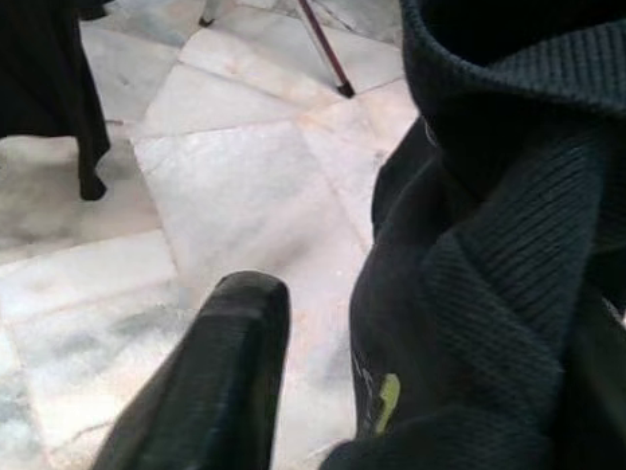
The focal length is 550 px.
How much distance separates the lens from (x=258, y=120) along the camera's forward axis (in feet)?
3.612

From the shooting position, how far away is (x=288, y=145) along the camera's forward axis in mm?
1063

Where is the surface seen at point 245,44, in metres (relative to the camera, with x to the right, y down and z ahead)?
(-0.146, -0.414, 1.219)

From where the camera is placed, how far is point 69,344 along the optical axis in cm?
88.1

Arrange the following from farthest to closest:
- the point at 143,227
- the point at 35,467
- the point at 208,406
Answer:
the point at 143,227 → the point at 35,467 → the point at 208,406

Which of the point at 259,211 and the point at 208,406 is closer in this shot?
the point at 208,406

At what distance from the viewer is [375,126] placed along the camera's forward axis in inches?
42.29

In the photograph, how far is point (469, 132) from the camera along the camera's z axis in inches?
2.85

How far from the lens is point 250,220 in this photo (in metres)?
0.985

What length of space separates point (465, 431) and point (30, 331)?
967 millimetres

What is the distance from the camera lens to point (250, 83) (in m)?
1.153

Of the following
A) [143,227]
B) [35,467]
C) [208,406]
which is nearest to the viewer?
[208,406]

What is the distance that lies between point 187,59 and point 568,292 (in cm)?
123.8

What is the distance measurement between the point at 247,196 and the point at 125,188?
22.6 cm

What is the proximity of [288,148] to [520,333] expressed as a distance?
3.338ft

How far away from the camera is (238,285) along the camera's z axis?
9.0 centimetres

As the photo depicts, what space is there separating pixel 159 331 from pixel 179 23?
739mm

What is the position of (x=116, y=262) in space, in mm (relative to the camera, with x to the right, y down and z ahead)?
(-334, 48, 951)

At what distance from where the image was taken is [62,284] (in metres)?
0.935

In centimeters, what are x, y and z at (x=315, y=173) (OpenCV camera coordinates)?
(0.5, -11.4, 102.8)

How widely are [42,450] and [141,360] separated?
0.183m

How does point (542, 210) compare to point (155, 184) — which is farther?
point (155, 184)

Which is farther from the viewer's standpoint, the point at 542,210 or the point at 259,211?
the point at 259,211
